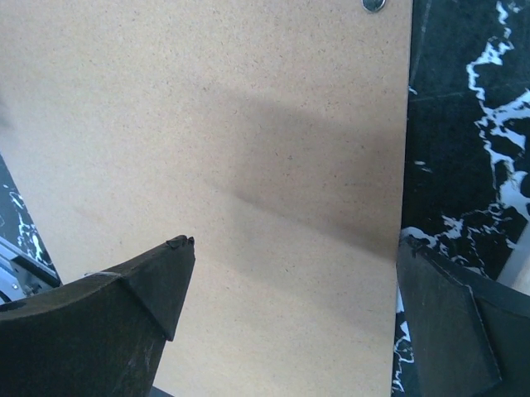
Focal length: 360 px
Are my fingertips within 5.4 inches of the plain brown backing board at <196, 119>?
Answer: yep
